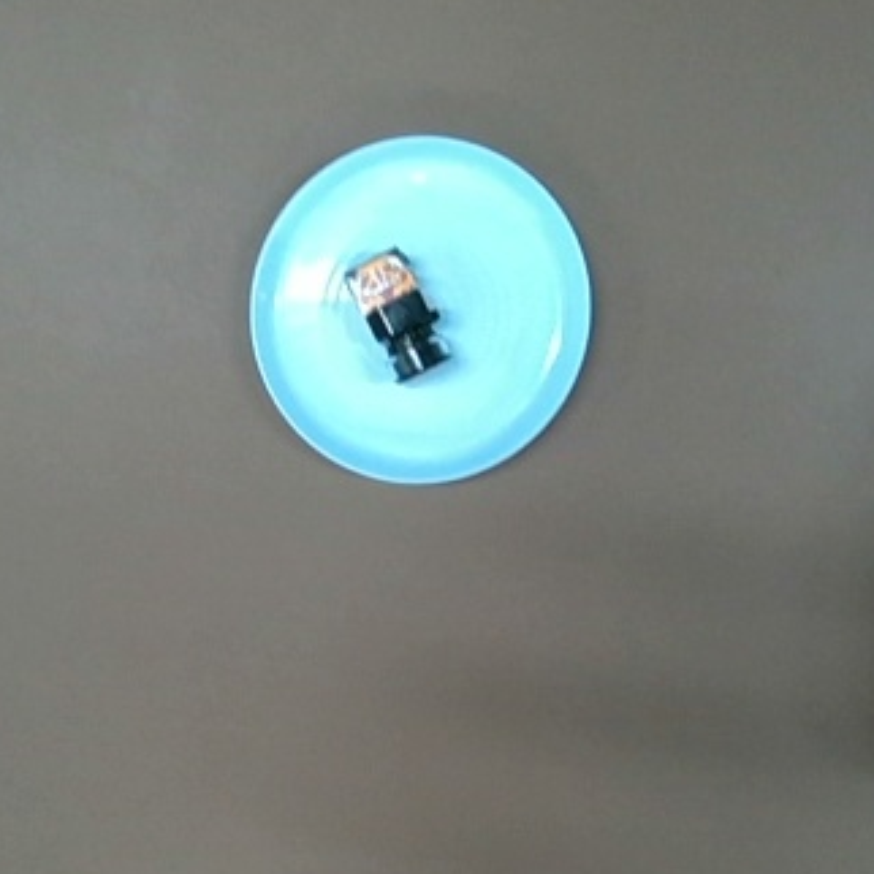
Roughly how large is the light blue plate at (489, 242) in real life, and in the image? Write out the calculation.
Actual span ≈ 18.6 cm
Edge pixels: (420, 137), (420, 481)
Apparent span = 481 - 137 = 344 px
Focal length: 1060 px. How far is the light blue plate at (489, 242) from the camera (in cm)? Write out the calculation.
Depth = focal length · actual span / apparent span = 1060 · 18.6 / 344 = 57.3 cm
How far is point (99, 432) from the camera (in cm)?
62.1
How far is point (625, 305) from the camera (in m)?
0.582
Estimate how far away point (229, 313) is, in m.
0.602
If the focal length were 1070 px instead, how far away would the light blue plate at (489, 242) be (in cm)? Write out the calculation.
Depth = focal length · actual span / apparent span = 1070 · 18.6 / 344 = 57.9 cm
